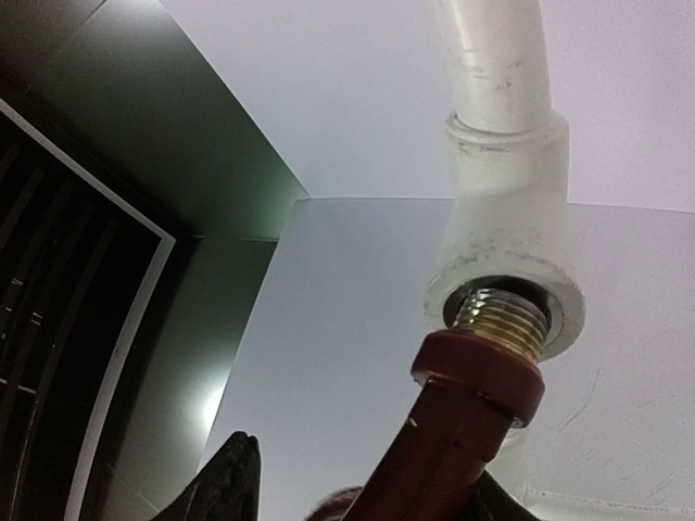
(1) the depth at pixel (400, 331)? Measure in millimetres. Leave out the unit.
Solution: 669
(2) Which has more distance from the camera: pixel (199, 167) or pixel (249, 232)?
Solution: pixel (249, 232)
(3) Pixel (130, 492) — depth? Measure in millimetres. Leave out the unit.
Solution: 1137
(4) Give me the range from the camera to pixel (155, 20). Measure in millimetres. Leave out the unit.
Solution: 567
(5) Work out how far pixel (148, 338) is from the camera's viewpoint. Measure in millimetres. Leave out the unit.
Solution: 1456
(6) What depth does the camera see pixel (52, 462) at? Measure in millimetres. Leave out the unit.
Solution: 1067
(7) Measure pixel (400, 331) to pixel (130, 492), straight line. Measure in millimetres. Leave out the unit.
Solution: 1318
